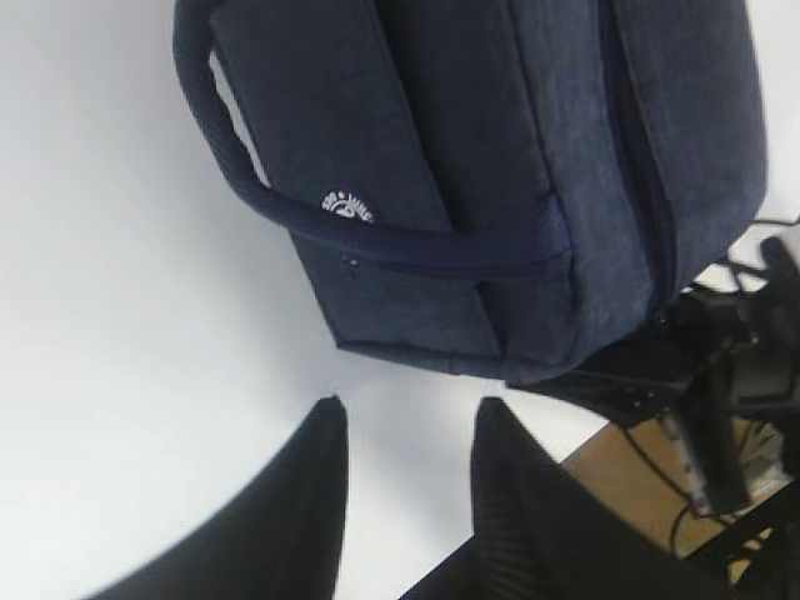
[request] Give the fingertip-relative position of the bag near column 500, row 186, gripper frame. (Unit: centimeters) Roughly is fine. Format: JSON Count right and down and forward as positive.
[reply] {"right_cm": 3, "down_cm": -3, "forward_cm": 8}
